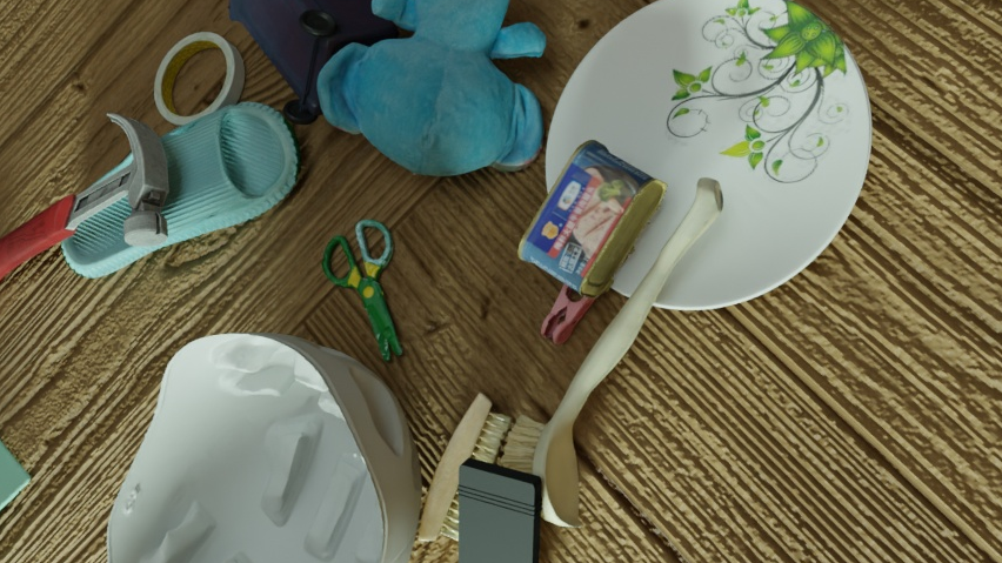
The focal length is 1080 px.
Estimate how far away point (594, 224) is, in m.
0.738
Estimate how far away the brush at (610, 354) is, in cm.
74.7
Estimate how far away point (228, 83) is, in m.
1.014
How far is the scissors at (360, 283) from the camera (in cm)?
88.6
